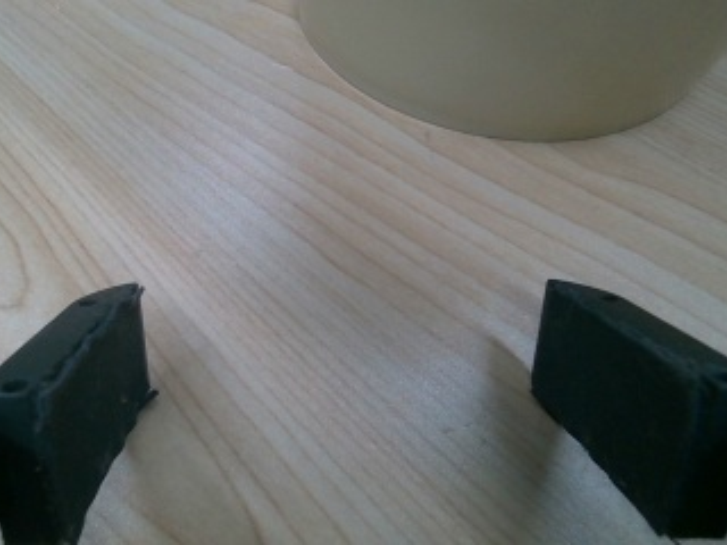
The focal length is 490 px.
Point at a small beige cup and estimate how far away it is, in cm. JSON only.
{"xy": [505, 69], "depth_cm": 11.4}
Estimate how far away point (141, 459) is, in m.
0.09
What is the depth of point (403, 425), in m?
0.10
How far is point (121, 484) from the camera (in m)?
0.09
